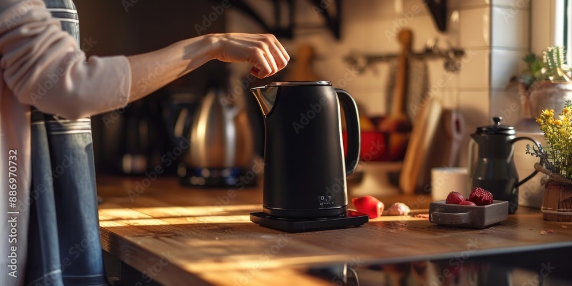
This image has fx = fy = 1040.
Input: How far is the black electric kettle at (307, 149) from me, looking through this camera? Round it. Write numbers in words.
Output: Six feet
Input: Distance, the red fruit at (368, 206) to the kettle lid at (299, 83)? Round it. Write numbers in words.
Output: One foot
Input: Estimate the distance between the camera and the kettle base at (309, 222). Round it. Write numbers in words.
Output: Six feet
Input: The concrete tray closer than 8 feet to the lens?
Output: Yes
Input: Distance of the kettle lid at (299, 83) from the lens? Round it. Write numbers in words.
Output: Six feet
Input: Which object has the greater depth, the red fruit at (368, 206) or the point at (420, 40)?
Output: The point at (420, 40)
Input: Tell me which of the point at (25, 229) and the point at (368, 132) sits nearer to the lens.
Output: The point at (25, 229)
